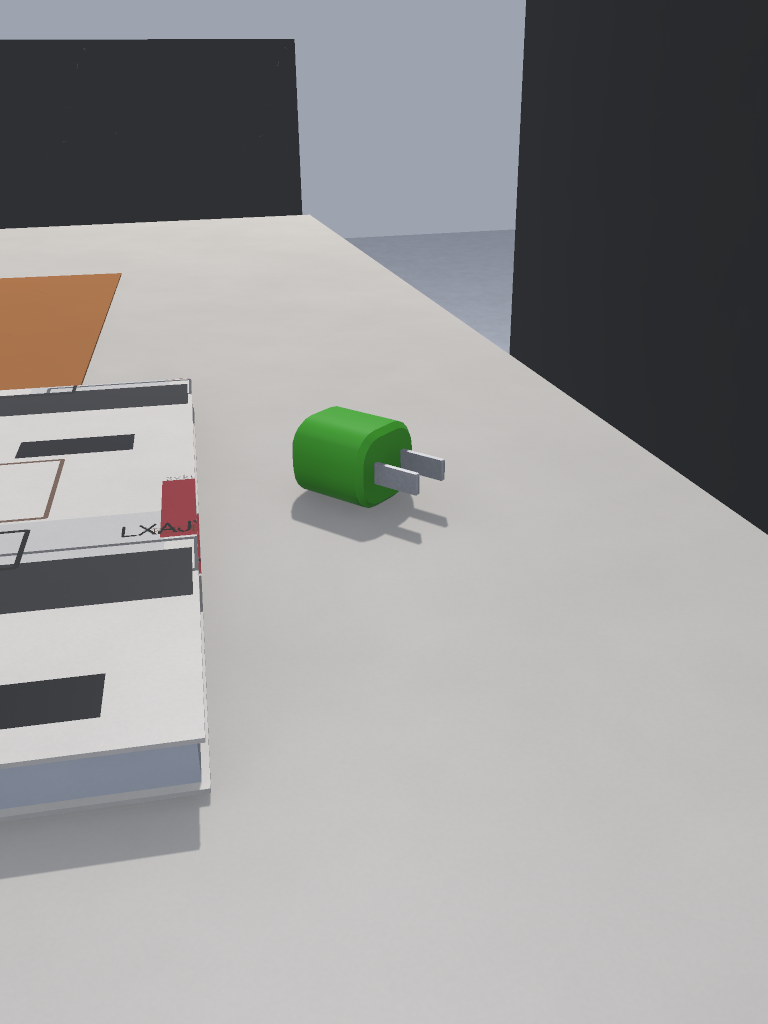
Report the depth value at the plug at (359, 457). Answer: About 0.264 m
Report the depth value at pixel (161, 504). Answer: About 0.249 m
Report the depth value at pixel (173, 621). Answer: About 0.196 m
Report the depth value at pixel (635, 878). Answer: About 0.150 m
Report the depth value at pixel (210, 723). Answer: About 0.186 m
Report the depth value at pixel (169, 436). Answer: About 0.295 m
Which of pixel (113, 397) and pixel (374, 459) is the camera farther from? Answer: Pixel (113, 397)
